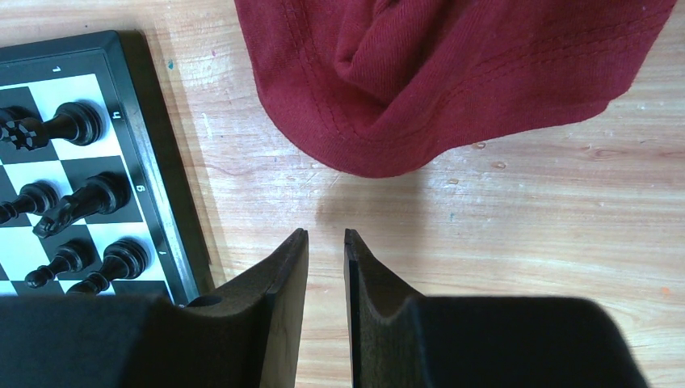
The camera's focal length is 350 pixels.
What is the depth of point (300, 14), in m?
0.122
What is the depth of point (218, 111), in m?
0.148
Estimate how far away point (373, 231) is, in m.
0.158
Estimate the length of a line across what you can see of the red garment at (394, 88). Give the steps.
True size: about 12.2 cm
Endpoints: (258, 88), (628, 88)
Size in pixels = 628 - 258 = 370 px
